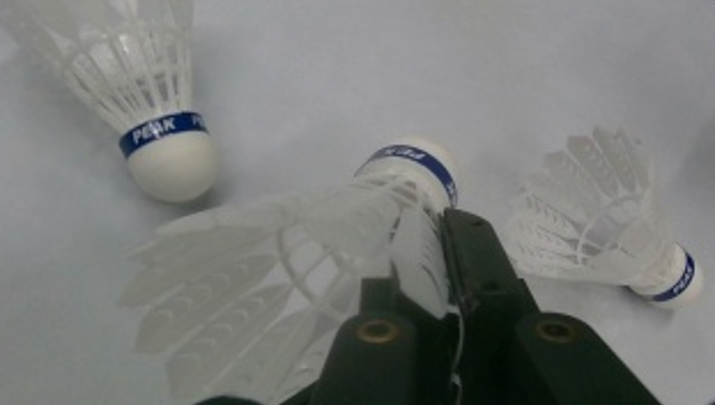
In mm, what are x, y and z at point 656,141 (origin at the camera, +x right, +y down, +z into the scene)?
(165, -34, 266)

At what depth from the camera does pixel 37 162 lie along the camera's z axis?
15.6cm

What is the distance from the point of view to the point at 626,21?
1.059ft

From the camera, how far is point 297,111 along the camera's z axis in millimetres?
198

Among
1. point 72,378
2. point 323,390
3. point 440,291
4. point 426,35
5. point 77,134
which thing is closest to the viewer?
point 323,390

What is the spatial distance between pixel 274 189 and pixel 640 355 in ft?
0.52

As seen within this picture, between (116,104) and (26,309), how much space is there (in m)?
0.06

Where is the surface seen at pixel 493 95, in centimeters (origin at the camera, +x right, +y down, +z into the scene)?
(6.6, -5.2, 24.1)

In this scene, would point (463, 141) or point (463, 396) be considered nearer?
point (463, 396)

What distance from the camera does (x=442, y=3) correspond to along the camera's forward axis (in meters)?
0.27

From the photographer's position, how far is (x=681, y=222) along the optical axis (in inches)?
9.42

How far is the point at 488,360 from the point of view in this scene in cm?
7.6

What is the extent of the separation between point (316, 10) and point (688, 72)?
25.1 cm

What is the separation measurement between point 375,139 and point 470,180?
0.143 feet

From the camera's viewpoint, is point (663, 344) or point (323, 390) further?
point (663, 344)

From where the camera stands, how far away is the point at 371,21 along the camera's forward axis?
9.40 inches

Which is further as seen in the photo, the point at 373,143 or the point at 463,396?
the point at 373,143

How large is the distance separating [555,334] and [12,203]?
0.495 ft

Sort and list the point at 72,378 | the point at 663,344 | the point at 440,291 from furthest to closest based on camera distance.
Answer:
the point at 663,344 → the point at 72,378 → the point at 440,291

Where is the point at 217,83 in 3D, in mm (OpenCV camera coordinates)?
(-53, -45, 192)

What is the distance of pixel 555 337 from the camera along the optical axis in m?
0.07

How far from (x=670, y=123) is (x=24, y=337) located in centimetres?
31.7

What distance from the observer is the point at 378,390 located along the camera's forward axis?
0.195 feet
